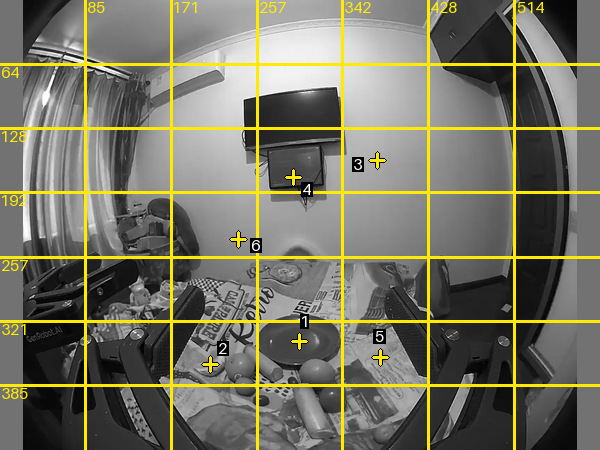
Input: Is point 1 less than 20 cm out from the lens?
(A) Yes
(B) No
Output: (B)
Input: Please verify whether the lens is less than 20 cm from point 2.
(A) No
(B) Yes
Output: (A)
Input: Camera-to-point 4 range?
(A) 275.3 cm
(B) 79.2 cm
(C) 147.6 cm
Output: (C)
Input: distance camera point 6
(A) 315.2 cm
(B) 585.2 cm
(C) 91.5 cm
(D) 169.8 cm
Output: (D)
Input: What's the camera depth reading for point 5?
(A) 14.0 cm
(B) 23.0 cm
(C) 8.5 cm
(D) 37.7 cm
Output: (D)
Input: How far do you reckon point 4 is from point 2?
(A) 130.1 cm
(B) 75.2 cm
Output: (A)
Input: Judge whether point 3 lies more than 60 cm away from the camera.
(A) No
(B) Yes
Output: (B)
